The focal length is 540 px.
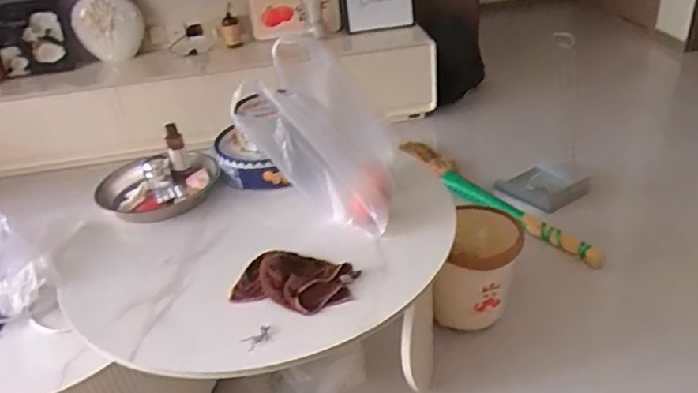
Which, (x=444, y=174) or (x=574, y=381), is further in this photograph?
(x=444, y=174)

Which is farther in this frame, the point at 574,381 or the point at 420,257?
the point at 574,381

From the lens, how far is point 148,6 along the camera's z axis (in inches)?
84.80

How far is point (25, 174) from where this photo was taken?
2.277m

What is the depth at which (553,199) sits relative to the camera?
1.819 meters

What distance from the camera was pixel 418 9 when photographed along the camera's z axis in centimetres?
248.3

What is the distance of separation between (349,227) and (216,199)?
328 mm

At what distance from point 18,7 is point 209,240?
1.592 metres

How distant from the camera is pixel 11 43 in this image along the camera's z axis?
2154mm

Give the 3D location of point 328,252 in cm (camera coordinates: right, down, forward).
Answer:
(-4.1, 10.9, 107.1)

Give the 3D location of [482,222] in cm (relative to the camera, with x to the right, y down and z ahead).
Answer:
(31.3, 6.2, 127.4)

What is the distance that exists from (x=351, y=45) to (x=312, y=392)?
155.0 centimetres

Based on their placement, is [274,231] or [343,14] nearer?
[274,231]

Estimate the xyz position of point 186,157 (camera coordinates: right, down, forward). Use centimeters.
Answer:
(-39.1, -9.4, 131.1)

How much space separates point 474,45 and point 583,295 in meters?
1.390

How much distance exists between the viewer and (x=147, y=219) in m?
1.170

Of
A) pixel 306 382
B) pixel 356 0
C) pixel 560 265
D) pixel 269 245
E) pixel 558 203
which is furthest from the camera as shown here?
pixel 356 0

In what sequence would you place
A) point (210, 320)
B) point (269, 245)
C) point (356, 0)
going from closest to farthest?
point (210, 320), point (269, 245), point (356, 0)

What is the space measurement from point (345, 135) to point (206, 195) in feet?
1.138

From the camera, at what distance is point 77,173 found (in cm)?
224.2

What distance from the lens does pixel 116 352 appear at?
861mm

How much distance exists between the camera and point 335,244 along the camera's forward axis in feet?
3.511

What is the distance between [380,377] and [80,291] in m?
0.671
